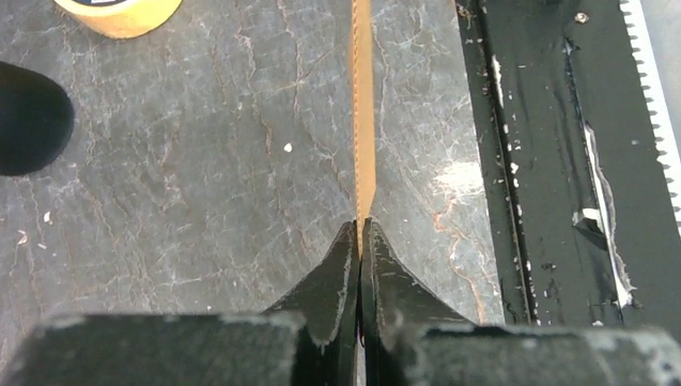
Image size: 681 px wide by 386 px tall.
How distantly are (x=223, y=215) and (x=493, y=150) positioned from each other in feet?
0.717

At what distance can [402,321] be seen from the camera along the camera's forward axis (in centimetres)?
7.2

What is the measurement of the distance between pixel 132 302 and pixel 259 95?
0.189 metres

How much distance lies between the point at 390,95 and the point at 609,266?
21.0 cm

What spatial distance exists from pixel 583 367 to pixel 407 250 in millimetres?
322

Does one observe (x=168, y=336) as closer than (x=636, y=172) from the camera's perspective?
Yes

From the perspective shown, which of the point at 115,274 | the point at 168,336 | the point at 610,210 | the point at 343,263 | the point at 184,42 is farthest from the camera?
the point at 184,42

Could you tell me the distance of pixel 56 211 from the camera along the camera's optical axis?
387 millimetres

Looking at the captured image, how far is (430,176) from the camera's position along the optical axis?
357 millimetres

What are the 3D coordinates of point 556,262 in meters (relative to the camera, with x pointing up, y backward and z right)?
(-0.051, -0.333, 0.160)

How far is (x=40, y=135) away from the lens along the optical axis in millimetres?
373

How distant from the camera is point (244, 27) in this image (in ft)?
1.306

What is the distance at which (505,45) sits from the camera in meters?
0.367

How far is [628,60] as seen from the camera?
350 mm

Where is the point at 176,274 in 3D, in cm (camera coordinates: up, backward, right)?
(-6.2, -36.6, -12.5)

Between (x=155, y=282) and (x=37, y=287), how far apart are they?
3.75 inches

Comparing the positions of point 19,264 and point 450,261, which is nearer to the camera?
point 450,261

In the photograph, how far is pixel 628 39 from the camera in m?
0.353

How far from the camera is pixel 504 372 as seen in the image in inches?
1.21

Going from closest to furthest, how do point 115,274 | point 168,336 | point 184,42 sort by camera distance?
point 168,336, point 115,274, point 184,42

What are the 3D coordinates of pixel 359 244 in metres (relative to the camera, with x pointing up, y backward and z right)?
(-0.013, -0.118, 0.005)

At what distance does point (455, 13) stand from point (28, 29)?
38.0 centimetres

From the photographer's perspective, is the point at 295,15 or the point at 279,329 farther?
the point at 295,15
